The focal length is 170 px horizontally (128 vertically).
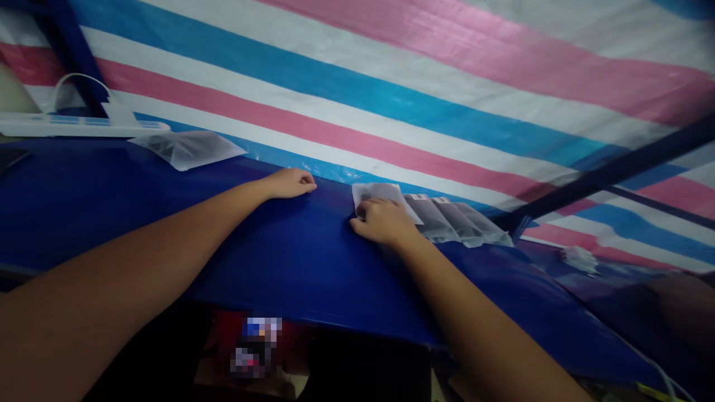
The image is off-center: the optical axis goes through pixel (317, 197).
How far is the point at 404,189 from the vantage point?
54.0 cm

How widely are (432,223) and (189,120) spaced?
2.196ft

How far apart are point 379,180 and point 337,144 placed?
18.4 cm

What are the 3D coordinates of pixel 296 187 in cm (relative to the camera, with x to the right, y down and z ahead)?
(-3.8, -2.4, 31.5)

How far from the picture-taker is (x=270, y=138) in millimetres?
492

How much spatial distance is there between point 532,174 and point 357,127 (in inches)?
18.36

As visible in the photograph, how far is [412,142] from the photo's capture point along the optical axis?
0.43 metres

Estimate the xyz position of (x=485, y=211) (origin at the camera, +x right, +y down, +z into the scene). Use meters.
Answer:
(0.488, 0.055, 0.508)

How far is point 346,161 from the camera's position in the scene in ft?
1.65

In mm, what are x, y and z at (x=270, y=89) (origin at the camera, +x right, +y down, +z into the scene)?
(-103, -313, 383)

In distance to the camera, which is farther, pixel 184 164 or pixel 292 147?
pixel 292 147

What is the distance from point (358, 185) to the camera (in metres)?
0.47

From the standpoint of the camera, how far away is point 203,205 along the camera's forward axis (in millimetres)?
216

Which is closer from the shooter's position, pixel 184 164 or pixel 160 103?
pixel 184 164

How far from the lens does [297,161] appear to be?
0.51m

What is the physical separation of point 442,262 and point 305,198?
28.8cm

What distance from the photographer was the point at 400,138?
16.62 inches

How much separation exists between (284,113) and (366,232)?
396mm

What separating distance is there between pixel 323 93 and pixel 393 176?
32.8 centimetres

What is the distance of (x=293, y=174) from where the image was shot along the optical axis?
32.0 centimetres
